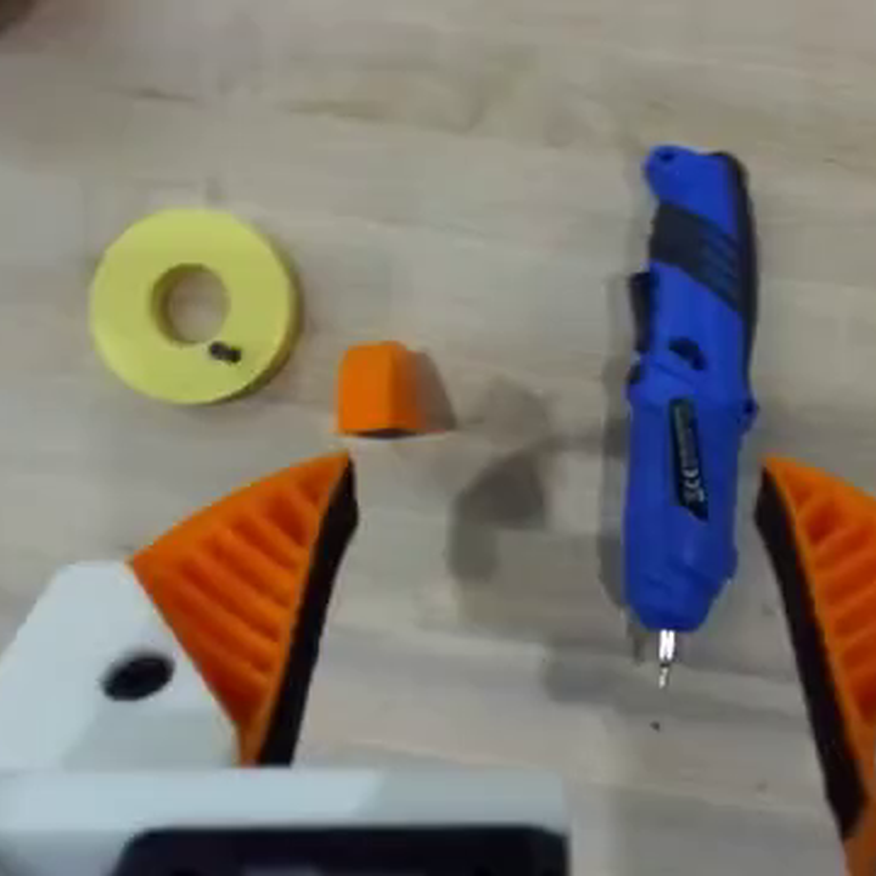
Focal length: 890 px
gripper aperture needed for the blue screwdriver?
a. 1.0 cm b. 3.0 cm c. 5.1 cm d. 1.7 cm
c
gripper aperture needed for the yellow spool?
a. 5.5 cm b. 9.2 cm
b
how long the blue screwdriver is?
a. 68.3 cm b. 20.0 cm c. 37.0 cm
b
